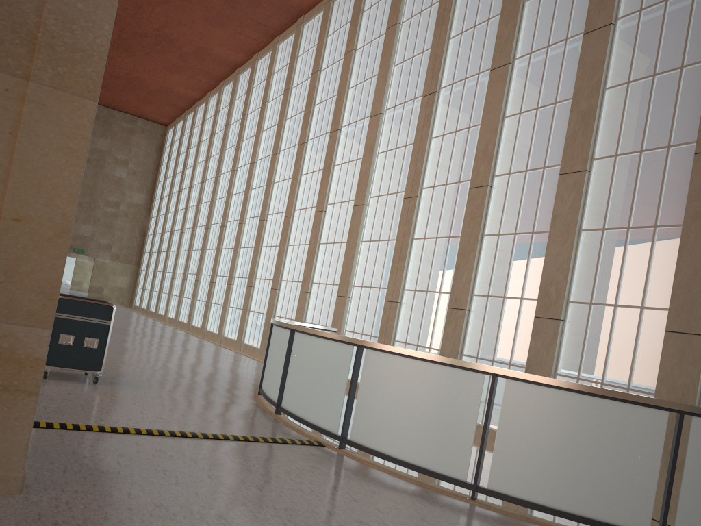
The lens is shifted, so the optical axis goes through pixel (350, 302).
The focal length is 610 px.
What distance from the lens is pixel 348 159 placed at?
24.7m

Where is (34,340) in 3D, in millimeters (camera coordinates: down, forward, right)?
(331, 5284, -2756)

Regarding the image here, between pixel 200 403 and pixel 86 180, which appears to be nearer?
pixel 200 403

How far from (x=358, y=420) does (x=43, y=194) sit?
5.64 m

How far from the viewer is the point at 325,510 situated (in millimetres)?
6384

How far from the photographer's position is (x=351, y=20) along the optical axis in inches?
1037

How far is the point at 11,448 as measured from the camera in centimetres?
525

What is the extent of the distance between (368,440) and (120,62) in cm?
4257

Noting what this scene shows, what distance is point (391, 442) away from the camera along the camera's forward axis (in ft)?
28.8

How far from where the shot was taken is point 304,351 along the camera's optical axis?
10.9 meters

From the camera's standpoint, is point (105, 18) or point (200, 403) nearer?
point (105, 18)

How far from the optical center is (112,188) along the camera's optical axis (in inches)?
2198

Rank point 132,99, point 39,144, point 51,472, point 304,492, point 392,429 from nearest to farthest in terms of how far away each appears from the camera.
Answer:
point 39,144 < point 51,472 < point 304,492 < point 392,429 < point 132,99

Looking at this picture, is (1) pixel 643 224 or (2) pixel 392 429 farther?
(1) pixel 643 224

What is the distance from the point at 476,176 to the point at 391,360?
9886 millimetres

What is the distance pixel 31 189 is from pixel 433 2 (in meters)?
19.4

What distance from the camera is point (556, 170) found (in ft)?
49.1

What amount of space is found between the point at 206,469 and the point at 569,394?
14.7 ft

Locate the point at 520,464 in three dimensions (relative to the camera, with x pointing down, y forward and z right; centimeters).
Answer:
(204, 765, 215)

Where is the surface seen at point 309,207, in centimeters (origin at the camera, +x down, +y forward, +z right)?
(-427, 2710, -185)

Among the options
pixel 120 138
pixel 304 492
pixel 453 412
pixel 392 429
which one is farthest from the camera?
pixel 120 138

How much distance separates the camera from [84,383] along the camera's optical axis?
1127cm

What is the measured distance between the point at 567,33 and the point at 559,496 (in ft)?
41.1
